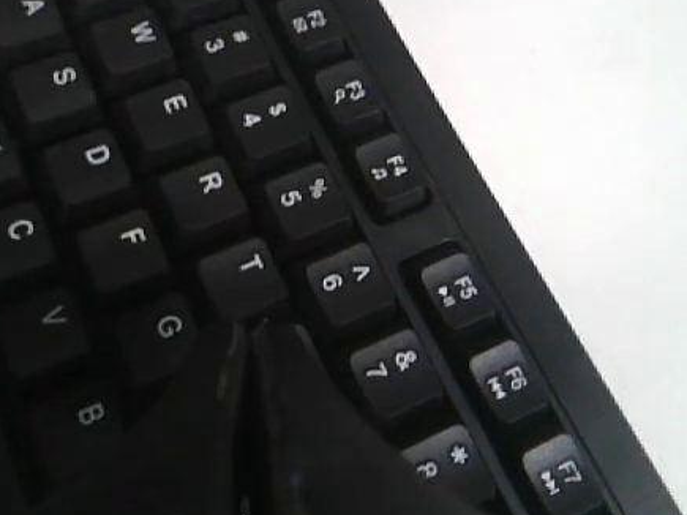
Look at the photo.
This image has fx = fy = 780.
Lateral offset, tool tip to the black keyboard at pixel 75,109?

3.4 centimetres to the left.

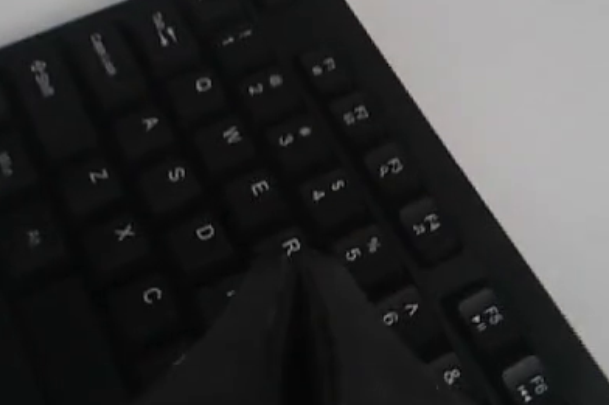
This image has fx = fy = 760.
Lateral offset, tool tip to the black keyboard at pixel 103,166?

5.1 centimetres to the left.

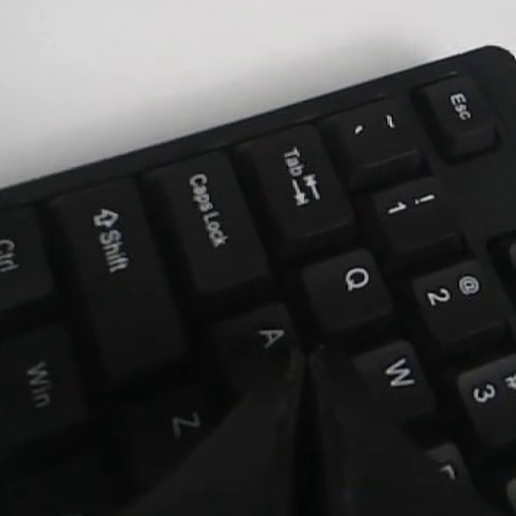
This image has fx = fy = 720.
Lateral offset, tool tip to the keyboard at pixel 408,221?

2.1 centimetres to the right.

